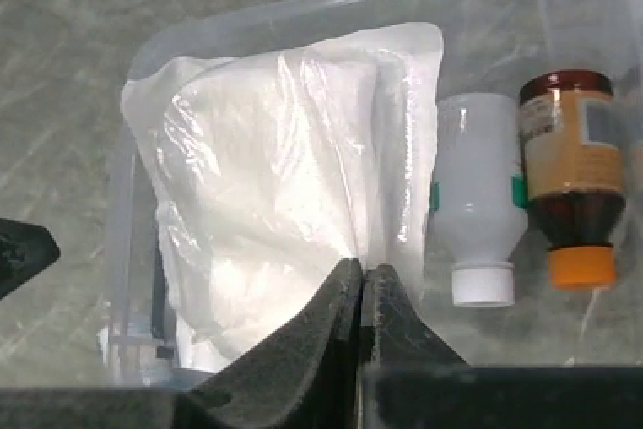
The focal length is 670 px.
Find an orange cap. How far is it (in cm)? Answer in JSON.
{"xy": [576, 267], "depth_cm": 29.5}
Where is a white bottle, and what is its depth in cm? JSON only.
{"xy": [478, 184], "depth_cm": 31.1}
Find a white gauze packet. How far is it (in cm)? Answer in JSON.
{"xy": [287, 159], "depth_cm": 15.7}
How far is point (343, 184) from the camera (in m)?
0.151
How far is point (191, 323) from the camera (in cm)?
17.8
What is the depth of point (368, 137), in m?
0.148
